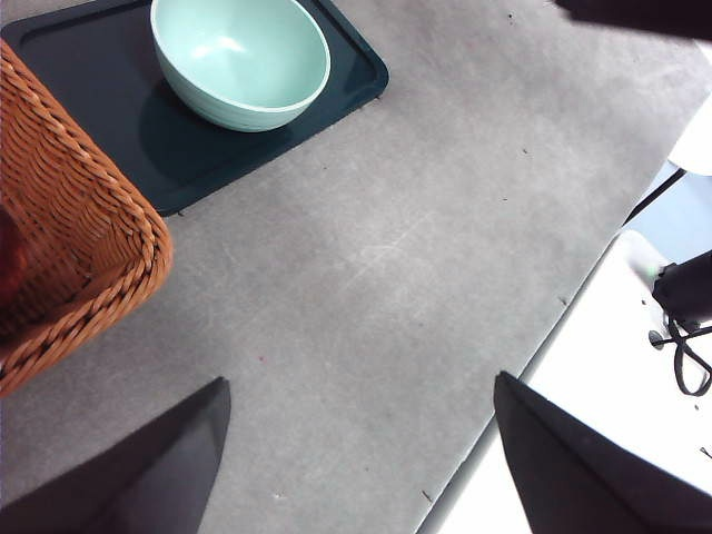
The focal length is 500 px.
Input: Quick one: fingertip distance to the wicker basket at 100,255? Answer in inches.
Output: Roughly 8.5 inches.
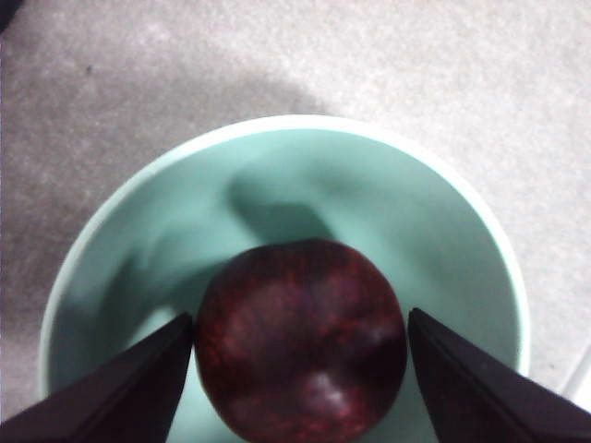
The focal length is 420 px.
Input: Quick one: fingertip distance to the red apple? Answer in inches.
Output: Roughly 1.1 inches.
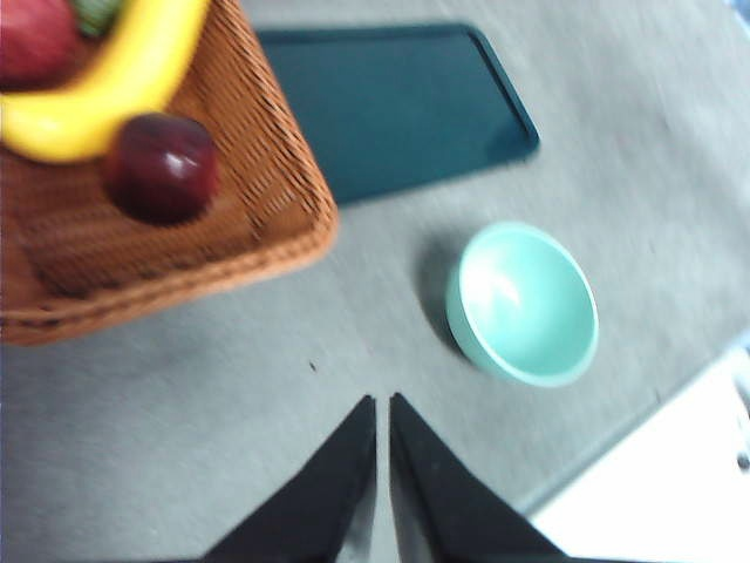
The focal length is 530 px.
Input: Quick one: fingertip distance to the red fruit at 38,28? Answer in inches.
Output: Roughly 11.7 inches.
